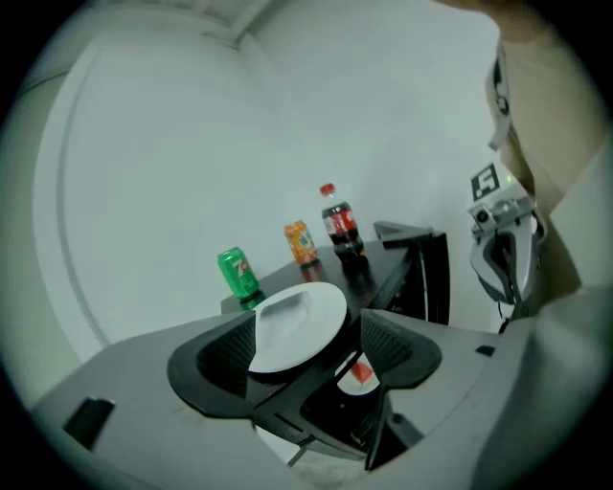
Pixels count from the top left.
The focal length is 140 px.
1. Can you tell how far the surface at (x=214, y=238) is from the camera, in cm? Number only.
36.4
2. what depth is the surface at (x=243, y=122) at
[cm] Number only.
46.9
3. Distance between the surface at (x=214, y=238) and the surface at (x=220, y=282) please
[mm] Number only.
124
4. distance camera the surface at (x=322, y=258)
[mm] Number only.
383
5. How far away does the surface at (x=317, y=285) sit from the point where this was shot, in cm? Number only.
21.8
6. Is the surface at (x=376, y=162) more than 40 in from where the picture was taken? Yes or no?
No
